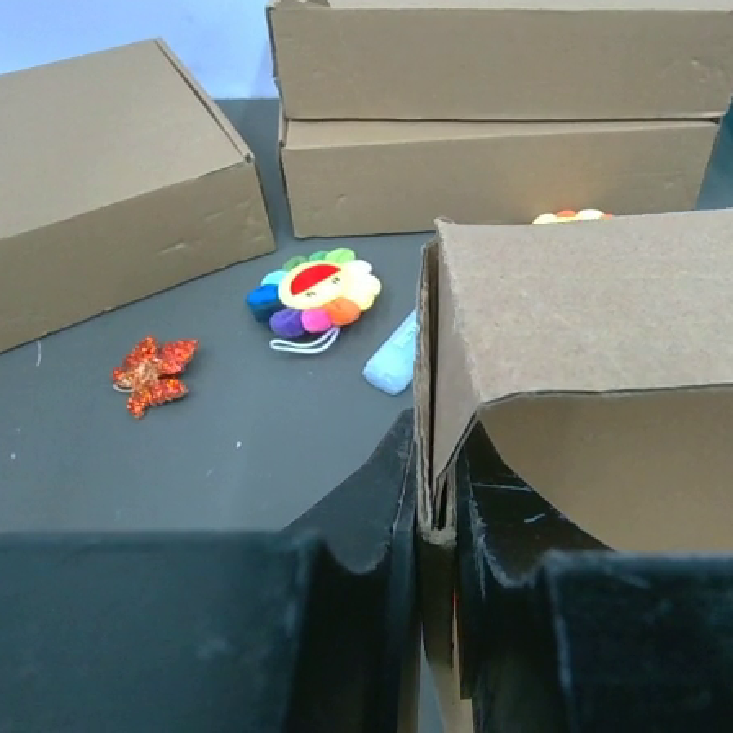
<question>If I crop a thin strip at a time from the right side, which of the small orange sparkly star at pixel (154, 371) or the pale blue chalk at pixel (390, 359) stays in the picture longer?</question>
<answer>The small orange sparkly star</answer>
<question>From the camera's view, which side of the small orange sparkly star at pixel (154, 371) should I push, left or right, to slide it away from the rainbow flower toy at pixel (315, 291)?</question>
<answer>Right</answer>
